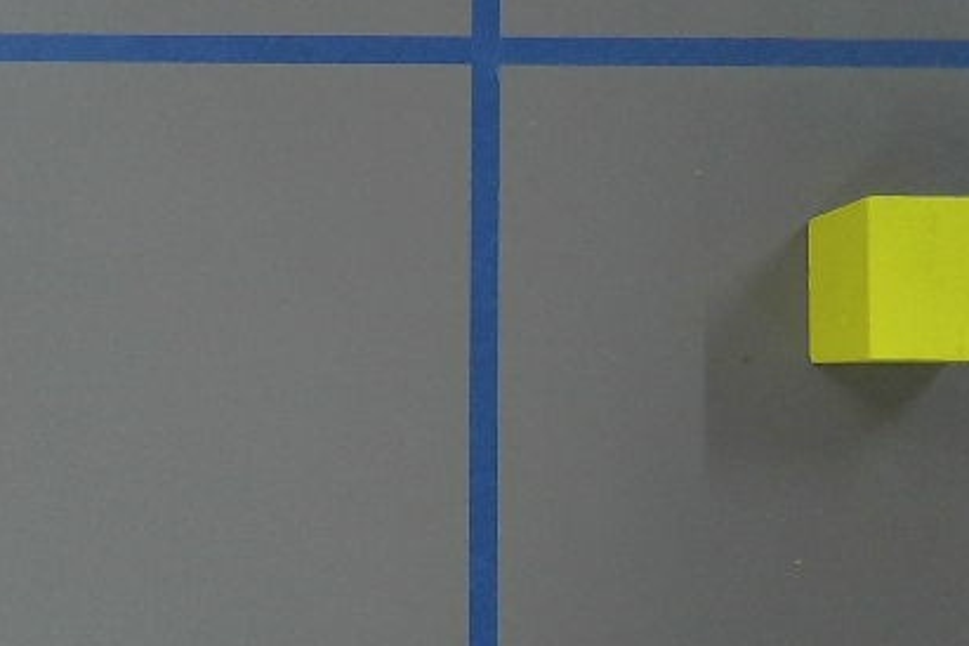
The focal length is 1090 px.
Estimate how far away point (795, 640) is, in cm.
38.0
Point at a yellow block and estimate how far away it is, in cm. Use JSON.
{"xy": [918, 274], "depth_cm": 33.3}
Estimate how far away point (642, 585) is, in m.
0.380
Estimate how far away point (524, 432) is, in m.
0.382
